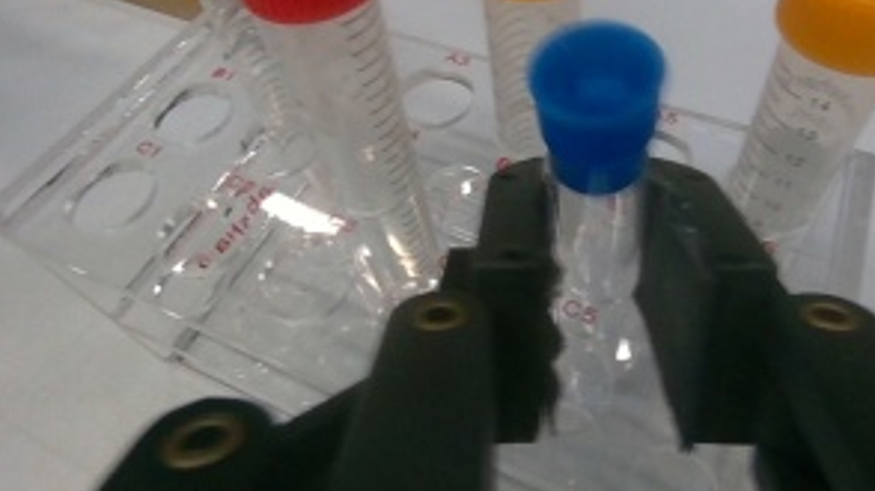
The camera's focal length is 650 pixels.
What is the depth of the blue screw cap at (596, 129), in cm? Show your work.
Actual size ~ 2.0 cm
Edge pixels: (596, 22), (596, 194)
Size in the image = 194 - 22 = 172 px
Distance = focal length * actual size / size in the image = 650 * 2.0 / 172 = 7.6 cm
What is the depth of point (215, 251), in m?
0.12
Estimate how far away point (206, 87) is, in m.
0.14
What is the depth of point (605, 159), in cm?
7.3
